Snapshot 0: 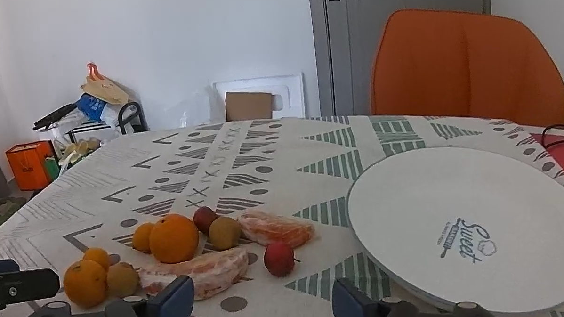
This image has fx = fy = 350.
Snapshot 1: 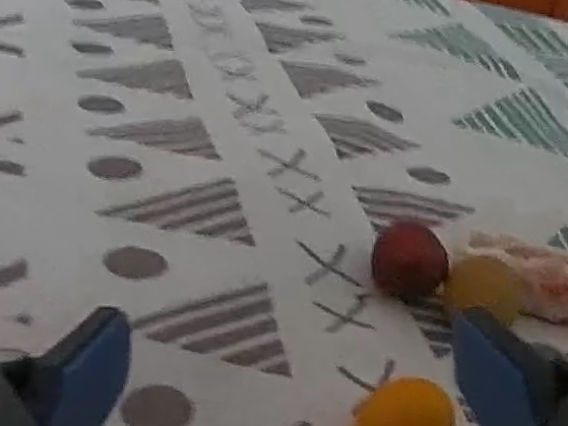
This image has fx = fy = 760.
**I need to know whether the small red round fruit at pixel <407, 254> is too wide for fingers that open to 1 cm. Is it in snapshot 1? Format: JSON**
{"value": true}

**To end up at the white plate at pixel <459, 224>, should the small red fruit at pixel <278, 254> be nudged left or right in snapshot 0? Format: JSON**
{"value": "right"}

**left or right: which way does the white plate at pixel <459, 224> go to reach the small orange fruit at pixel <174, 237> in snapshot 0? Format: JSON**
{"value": "left"}

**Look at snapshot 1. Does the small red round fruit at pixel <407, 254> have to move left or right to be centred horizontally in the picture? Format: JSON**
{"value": "left"}

